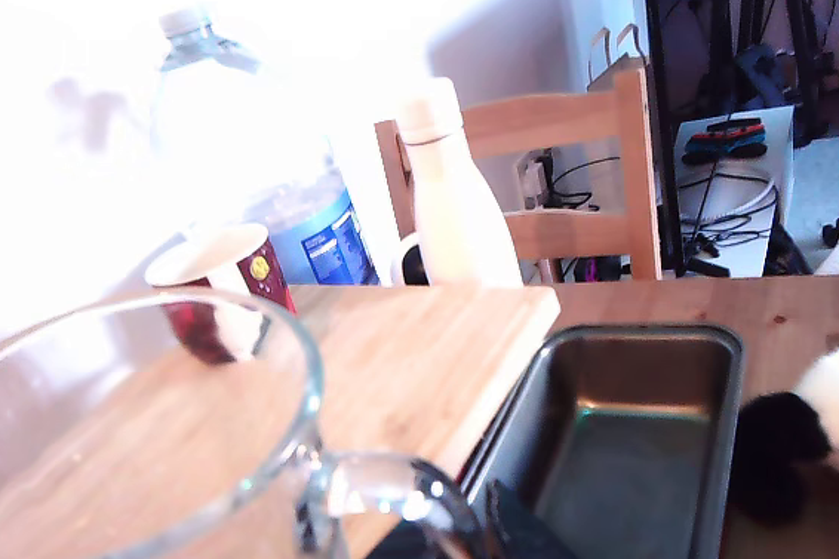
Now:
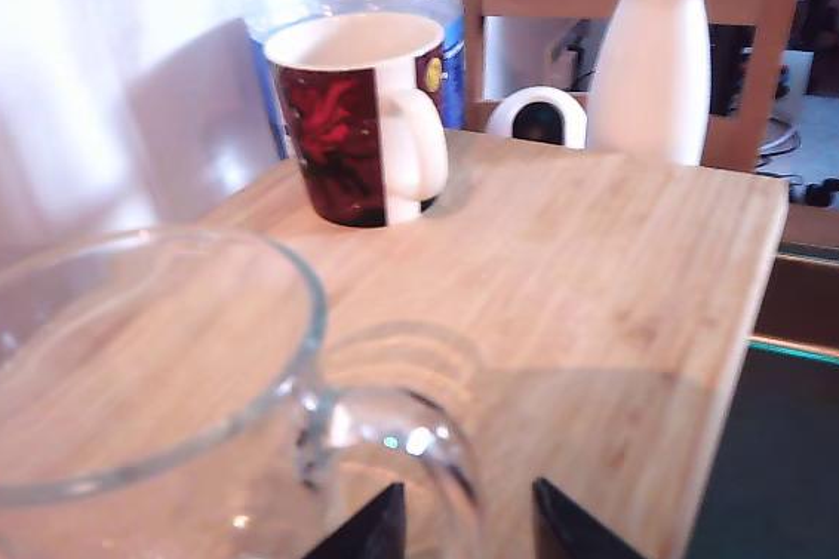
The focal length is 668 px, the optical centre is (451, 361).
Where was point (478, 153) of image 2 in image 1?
[340, 303]
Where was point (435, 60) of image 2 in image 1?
[256, 258]
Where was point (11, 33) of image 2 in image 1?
[6, 284]
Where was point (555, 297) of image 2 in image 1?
[350, 411]
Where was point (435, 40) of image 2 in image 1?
[256, 244]
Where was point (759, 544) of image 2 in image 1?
out of view
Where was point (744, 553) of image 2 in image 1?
out of view
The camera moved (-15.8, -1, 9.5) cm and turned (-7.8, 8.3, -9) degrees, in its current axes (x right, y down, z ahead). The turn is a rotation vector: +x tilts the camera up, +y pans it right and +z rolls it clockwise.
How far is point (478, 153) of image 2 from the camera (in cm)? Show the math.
In image 1: (340, 303)
Lens distortion: small
With the camera's turn undone = (340, 303) rotated by (7.8, -8.3, 9) degrees = (252, 180)
Disparity in x = 252 - 478 = -226 px
Pixels from centre = 252 - 451 = -199 px
Depth = (focal length * move right - pixels from centre * move ahead) / disparity = (668 * (-15.8) - (-199) * 9.5) / (-226) = (-10554.4 - (-1890.5)) / (-226) = -8663.9 / (-226) = 38.3 cm
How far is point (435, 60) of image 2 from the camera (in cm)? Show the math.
In image 1: (256, 258)
Lens distortion: small
With the camera's turn undone = (256, 258) rotated by (7.8, -8.3, 9) degrees = (165, 114)
Disparity in x = 165 - 435 = -270 px
Pixels from centre = 165 - 451 = -286 px
Depth = (focal length * move right - pixels from centre * move ahead) / disparity = (668 * (-15.8) - (-286) * 9.5) / (-270) = (-10554.4 - (-2717)) / (-270) = -7837.4 / (-270) = 29.0 cm
